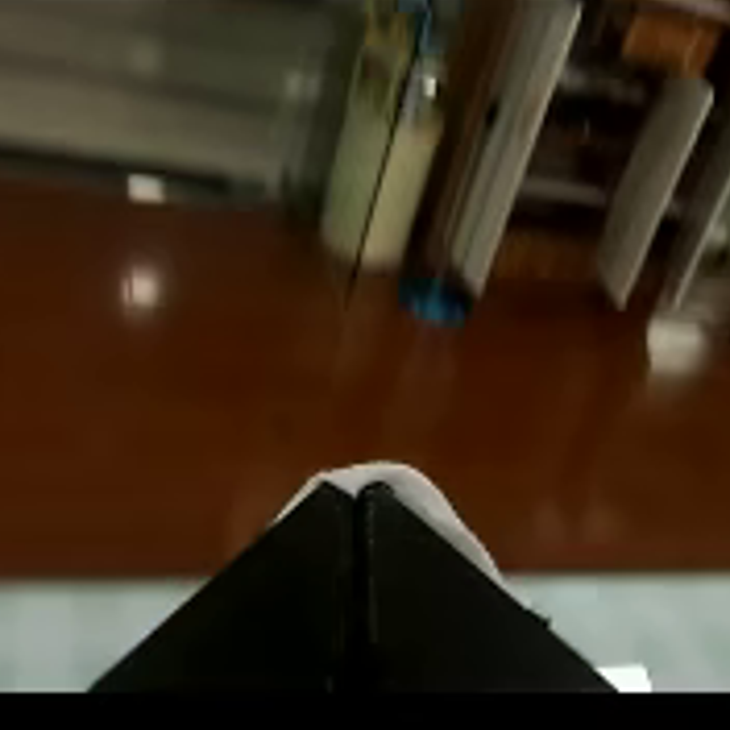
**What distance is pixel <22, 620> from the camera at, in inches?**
28.0

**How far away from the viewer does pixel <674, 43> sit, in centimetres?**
209.9

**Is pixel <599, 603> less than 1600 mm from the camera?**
yes

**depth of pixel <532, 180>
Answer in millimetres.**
2164

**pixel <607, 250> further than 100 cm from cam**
yes

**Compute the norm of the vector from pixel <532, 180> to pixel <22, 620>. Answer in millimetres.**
1679

